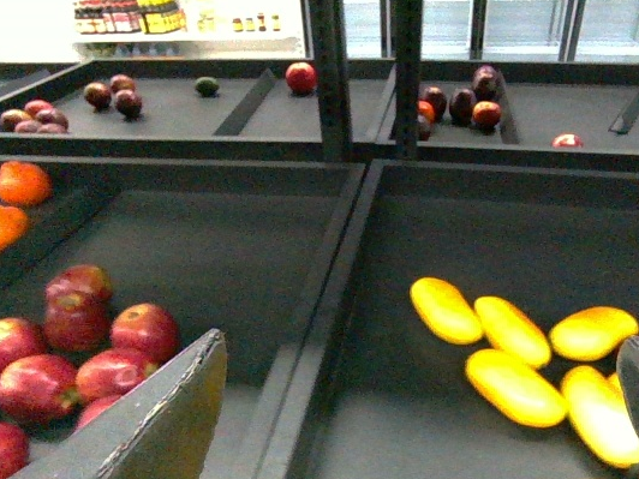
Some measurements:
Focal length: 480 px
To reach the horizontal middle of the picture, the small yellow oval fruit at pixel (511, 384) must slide left.
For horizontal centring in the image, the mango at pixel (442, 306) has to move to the left.
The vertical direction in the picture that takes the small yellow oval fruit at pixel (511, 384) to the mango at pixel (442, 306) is up.
